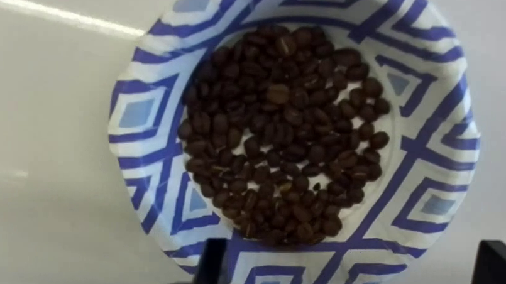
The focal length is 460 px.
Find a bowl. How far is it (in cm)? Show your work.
Location: (375, 16)
Edge pixels: (110, 142), (479, 142)
Size in the image = 479 - 110 = 369 px
Actual size ~ 15.0 cm
Depth = focal length * actual size / size in the image = 460 * 15.0 / 369 = 18.7 cm
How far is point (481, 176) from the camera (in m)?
0.23
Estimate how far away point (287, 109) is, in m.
0.21
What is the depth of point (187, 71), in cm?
19.3
